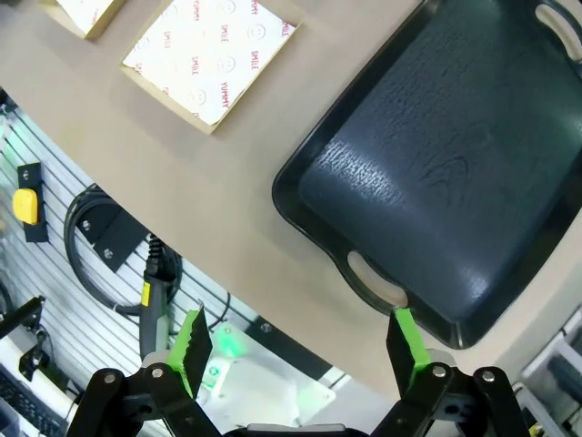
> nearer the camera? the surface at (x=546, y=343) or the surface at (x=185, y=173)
the surface at (x=185, y=173)
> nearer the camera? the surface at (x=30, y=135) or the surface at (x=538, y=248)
the surface at (x=538, y=248)
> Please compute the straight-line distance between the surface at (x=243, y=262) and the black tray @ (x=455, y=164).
9.4 in
